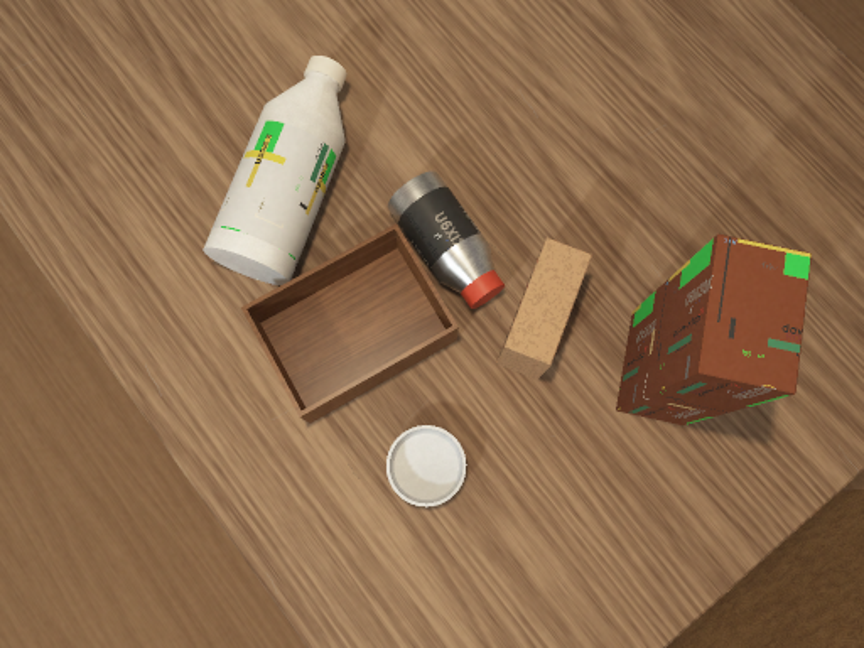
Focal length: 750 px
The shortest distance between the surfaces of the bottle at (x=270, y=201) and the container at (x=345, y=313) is 0.5cm.
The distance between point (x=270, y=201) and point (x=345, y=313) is 9.9cm.
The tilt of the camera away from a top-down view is 13°.
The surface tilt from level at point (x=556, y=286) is 0°.
